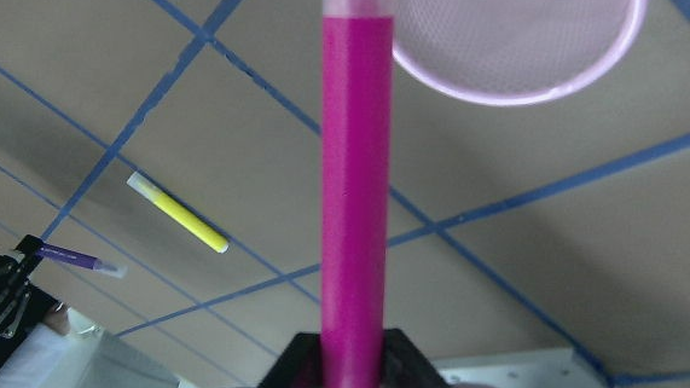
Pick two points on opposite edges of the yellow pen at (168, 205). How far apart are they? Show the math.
Actual size ≈ 13.1 cm
Edge pixels: (131, 177), (226, 248)
Size in the image = √((226 - 131)² + (248 - 177)²) = 119 px
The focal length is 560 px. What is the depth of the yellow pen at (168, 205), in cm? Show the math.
Depth = focal length · actual size / size in the image = 560 · 13.1 / 119 = 61.6 cm
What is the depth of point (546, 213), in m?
0.40
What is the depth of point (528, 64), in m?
0.22
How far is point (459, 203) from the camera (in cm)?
42.9
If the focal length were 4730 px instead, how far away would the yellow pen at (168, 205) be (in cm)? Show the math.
Depth = focal length · actual size / size in the image = 4730 · 13.1 / 119 = 520.7 cm
